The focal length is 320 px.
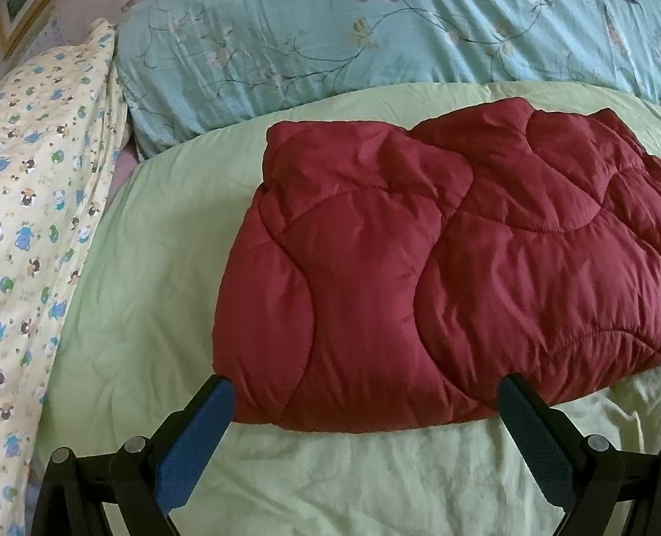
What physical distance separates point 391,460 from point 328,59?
0.657 m

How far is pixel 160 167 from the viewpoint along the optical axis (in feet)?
2.113

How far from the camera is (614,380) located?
0.539 feet

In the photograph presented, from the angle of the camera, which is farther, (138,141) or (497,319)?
(138,141)

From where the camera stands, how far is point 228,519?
0.217 m

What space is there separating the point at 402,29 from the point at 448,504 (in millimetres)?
718

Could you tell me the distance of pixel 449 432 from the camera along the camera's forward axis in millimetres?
226

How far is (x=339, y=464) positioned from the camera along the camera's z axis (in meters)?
0.235

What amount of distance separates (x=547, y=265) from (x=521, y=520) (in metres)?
0.210

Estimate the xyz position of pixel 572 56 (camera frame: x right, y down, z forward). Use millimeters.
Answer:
(526, -490, 442)

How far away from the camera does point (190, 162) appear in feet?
1.999

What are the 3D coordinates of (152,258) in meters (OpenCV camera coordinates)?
(-0.293, -0.017, 0.469)

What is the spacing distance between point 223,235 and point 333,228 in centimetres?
25.1

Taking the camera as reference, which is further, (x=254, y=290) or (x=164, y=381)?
(x=164, y=381)

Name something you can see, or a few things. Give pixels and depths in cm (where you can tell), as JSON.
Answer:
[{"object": "light green sheet", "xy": [361, 499], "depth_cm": 21.3}, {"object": "dark red quilted garment", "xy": [465, 272], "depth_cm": 20.4}, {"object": "yellow patterned pillow", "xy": [16, 241]}, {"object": "rolled blue floral duvet", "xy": [413, 36], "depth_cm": 49.0}]

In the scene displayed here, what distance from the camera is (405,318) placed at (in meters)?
0.200

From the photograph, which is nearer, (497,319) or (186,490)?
(186,490)

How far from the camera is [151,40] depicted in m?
0.484
